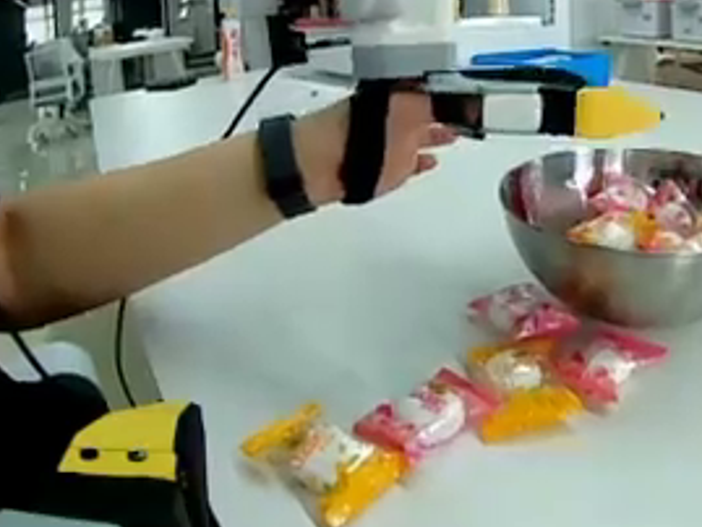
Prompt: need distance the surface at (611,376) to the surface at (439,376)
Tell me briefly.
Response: Roughly 4 inches in a straight line.

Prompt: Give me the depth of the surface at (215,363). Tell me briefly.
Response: The depth is 14 inches.

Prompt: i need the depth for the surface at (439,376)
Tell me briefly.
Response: The depth is 12 inches.

